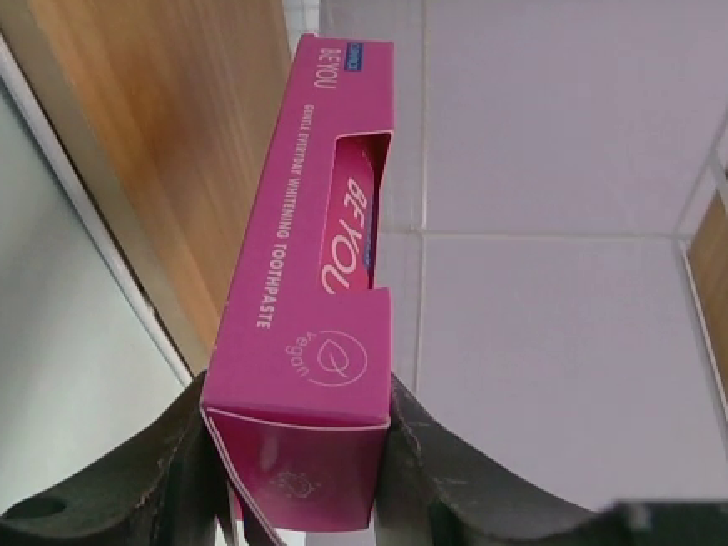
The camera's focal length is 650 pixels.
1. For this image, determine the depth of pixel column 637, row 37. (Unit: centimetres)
53.6
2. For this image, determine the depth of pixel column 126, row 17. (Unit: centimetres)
15.2
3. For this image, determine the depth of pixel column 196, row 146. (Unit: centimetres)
20.2
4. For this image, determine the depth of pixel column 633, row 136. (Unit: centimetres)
53.2
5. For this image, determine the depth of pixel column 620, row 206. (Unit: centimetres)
53.4
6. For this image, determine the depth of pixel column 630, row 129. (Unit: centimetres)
53.2
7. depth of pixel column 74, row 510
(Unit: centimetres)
6.7
